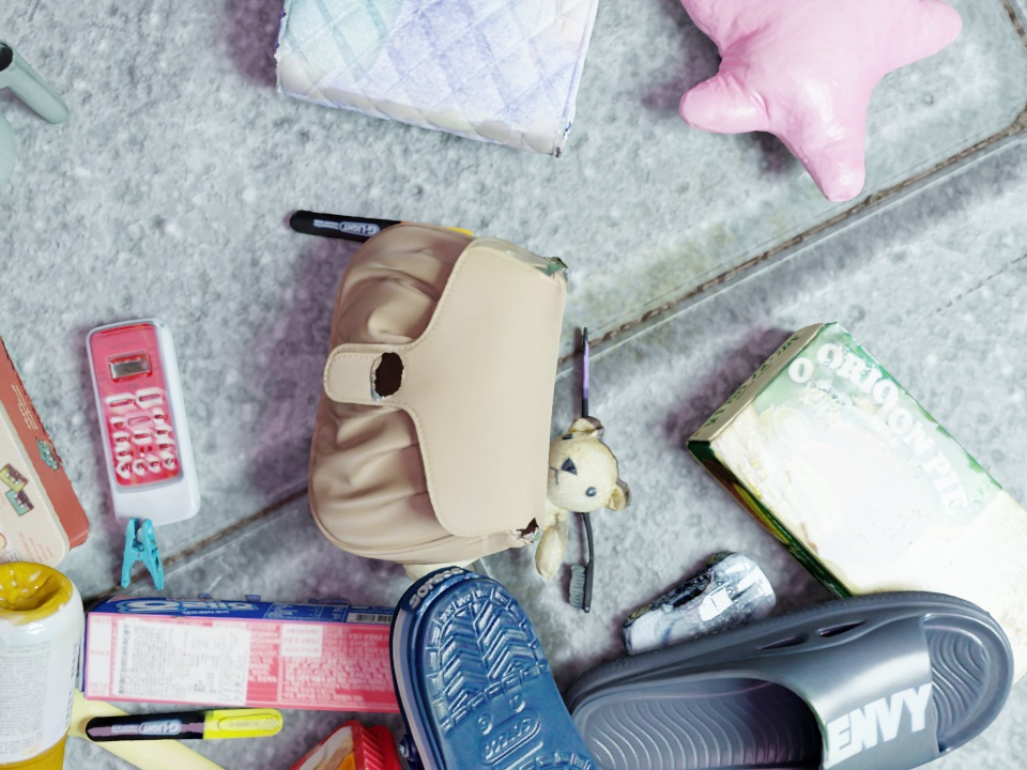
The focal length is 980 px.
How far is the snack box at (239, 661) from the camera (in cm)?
62.0
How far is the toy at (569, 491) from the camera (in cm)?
62.1
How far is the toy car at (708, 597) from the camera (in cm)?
63.7
